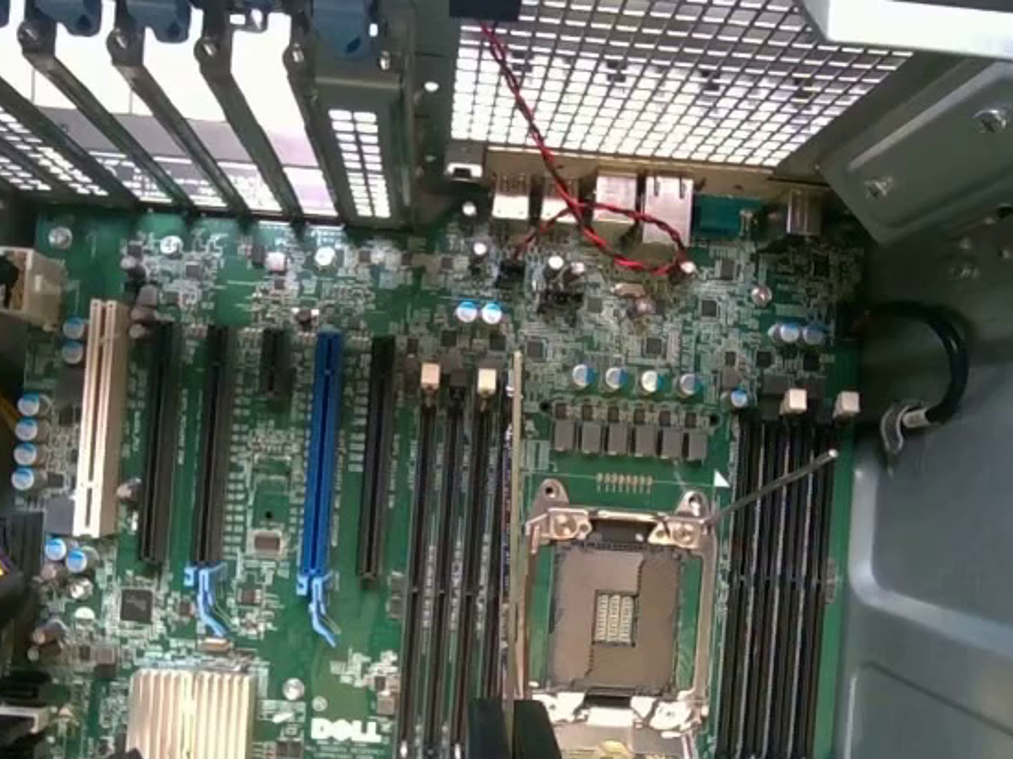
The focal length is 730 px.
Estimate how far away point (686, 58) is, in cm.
18.2
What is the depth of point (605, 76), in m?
0.194
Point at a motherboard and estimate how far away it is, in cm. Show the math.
Pixel: (360, 483)
Edges: (46, 547), (846, 526)
Apparent span = sqrt((846 - 46)^2 + (547 - 526)^2) = 800 px
Physical span ≈ 30.6 cm
Depth = focal length * physical span / apparent span = 730 * 30.6 / 800 = 27.9 cm
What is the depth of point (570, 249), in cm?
28.2
